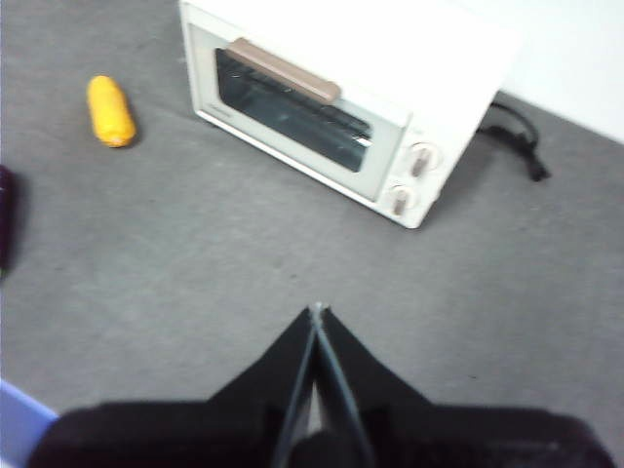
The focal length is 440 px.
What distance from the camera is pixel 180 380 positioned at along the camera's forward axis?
1.548ft

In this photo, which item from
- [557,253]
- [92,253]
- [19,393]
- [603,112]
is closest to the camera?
[19,393]

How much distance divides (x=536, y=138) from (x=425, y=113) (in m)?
0.337

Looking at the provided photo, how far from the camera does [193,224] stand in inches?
22.70

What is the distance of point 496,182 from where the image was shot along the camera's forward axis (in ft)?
2.271

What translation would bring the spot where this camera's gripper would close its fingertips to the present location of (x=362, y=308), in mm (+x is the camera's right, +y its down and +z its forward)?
(53, 69, 414)

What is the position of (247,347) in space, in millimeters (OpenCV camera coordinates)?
(-83, 131, 501)

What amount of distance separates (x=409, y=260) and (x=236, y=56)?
33.4cm

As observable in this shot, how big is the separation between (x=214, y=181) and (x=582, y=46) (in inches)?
24.17

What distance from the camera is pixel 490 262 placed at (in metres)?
0.610

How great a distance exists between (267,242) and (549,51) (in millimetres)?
566

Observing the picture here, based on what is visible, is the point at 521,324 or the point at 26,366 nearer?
the point at 26,366

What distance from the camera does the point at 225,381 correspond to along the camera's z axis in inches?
18.83

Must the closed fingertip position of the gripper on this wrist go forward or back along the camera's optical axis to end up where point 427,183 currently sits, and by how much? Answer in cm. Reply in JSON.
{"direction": "forward", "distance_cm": 37.8}

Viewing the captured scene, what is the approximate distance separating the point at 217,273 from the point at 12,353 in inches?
8.90

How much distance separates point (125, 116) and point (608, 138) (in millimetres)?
806

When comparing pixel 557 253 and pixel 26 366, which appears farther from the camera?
pixel 557 253

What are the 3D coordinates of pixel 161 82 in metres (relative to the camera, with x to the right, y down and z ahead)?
(-0.254, -0.240, 0.706)

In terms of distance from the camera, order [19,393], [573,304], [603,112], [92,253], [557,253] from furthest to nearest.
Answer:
[603,112] > [557,253] > [573,304] > [92,253] > [19,393]

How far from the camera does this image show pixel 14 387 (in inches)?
17.56

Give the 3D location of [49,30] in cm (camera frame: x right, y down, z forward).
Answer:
(-45.2, -33.7, 73.3)

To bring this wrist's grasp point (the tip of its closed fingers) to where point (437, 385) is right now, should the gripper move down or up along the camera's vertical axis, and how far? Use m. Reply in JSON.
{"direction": "down", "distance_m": 0.151}

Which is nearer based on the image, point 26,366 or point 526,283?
point 26,366

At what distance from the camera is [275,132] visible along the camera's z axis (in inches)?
23.51

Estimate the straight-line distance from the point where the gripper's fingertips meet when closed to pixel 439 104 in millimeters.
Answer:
381

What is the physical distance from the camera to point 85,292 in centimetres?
50.8

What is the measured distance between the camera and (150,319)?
1.647ft
